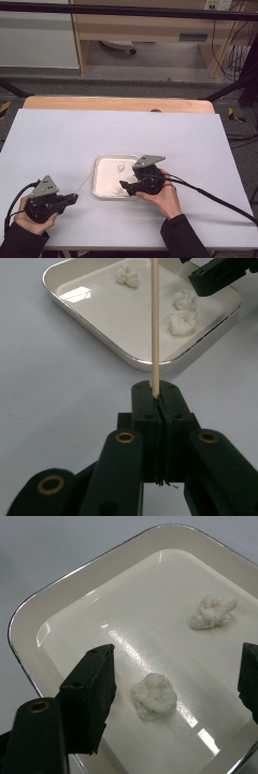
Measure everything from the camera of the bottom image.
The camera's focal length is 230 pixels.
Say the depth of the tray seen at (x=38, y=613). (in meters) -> About 0.162 m
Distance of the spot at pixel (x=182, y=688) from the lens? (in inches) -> About 5.0 in
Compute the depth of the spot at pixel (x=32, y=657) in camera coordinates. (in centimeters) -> About 14.9 cm
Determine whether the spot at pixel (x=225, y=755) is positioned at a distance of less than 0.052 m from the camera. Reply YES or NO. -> NO
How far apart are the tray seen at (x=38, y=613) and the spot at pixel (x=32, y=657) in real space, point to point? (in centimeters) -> About 3.1 cm
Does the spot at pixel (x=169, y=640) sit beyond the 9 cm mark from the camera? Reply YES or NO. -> YES
